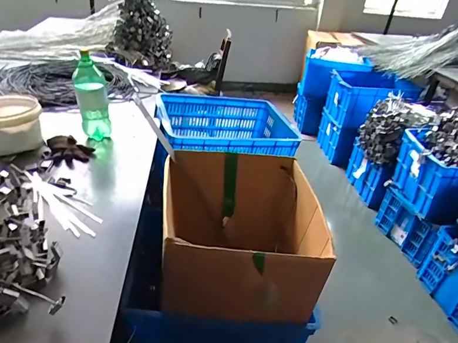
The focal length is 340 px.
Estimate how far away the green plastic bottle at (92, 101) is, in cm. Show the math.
Endpoints: (82, 50), (102, 140)
Actual span ≈ 33.0 cm
Span in pixels = sqrt((102 - 82)^2 + (140 - 50)^2) = 92 px
Distance from the camera = focal length * actual span / span in pixels = 340 * 33.0 / 92 = 122.0 cm
